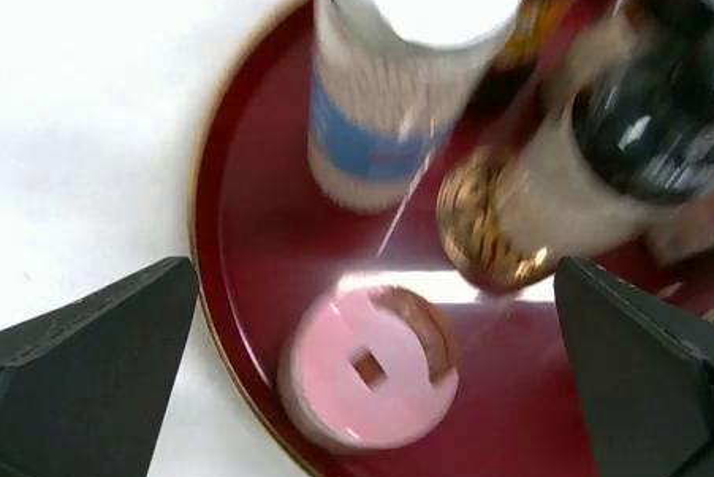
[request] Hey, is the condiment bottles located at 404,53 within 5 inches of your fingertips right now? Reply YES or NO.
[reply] YES.
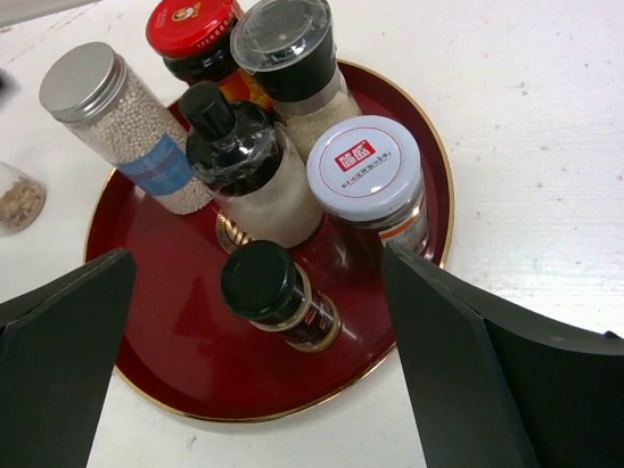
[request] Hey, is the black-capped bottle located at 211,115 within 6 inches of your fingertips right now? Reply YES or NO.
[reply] YES.
